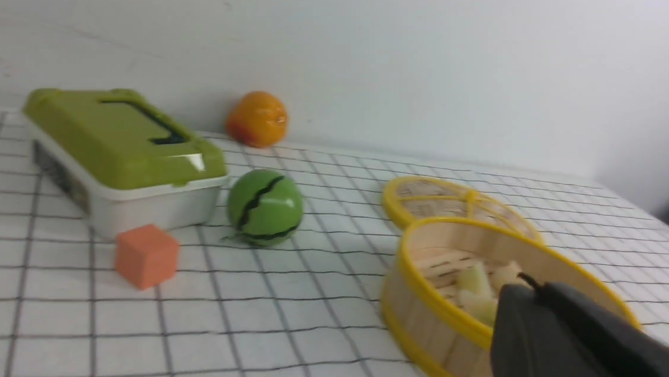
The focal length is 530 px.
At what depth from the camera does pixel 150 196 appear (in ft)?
1.515

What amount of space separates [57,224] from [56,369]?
6.54 inches

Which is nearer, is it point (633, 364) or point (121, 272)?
point (633, 364)

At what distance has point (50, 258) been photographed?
1.380 feet

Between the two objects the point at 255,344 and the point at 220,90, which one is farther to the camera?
the point at 220,90

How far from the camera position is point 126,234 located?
422 mm

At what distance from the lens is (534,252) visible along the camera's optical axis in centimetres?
56.7

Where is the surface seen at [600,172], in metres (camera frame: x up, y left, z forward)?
(0.032, -0.541, 1.099)

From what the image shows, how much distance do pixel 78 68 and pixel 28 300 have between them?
39.1 cm

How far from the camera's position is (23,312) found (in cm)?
36.5

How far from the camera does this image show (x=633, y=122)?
105.0cm

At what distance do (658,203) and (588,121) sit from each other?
344 mm

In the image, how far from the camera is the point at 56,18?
63.4 centimetres

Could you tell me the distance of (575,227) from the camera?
0.871 meters

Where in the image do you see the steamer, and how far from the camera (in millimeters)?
(418, 323), 434 millimeters

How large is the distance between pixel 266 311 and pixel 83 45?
43.5 cm

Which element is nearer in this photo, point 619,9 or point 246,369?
point 246,369

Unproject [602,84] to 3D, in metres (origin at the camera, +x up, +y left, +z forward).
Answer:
(0.187, -0.485, 0.979)
